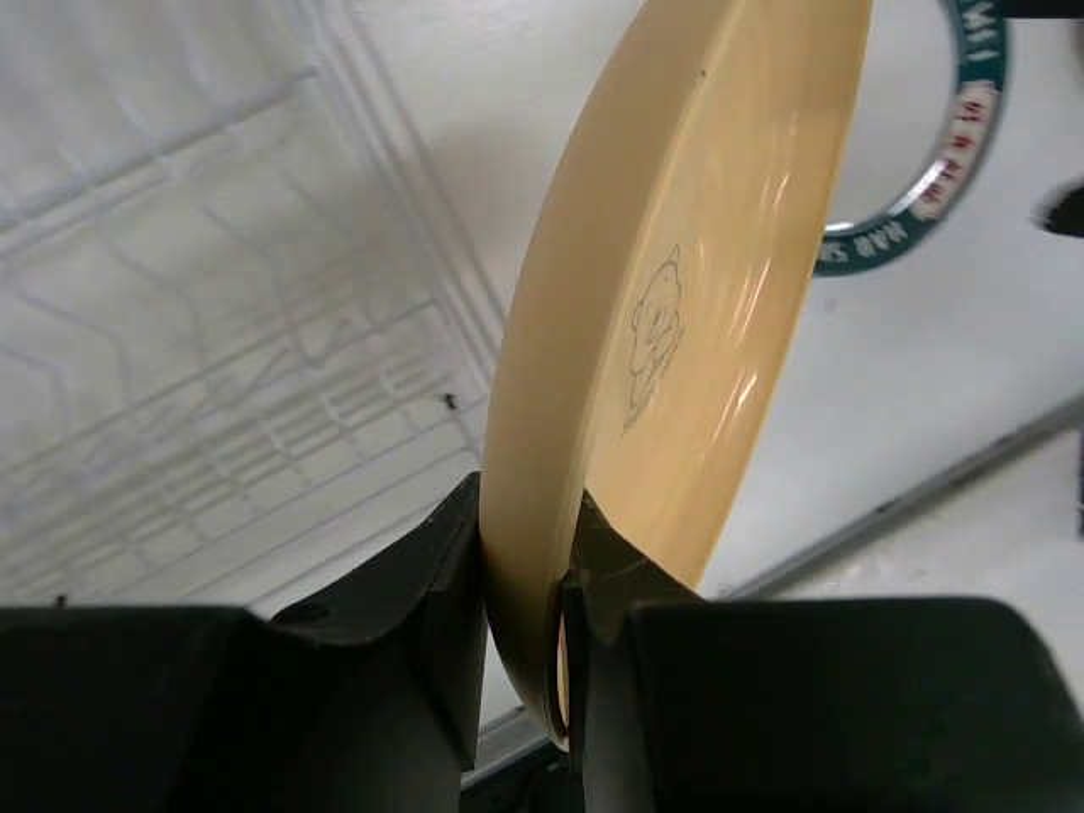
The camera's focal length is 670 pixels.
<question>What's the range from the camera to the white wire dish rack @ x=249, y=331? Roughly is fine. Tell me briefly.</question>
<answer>The white wire dish rack @ x=249, y=331 sits 33 cm from the camera.</answer>
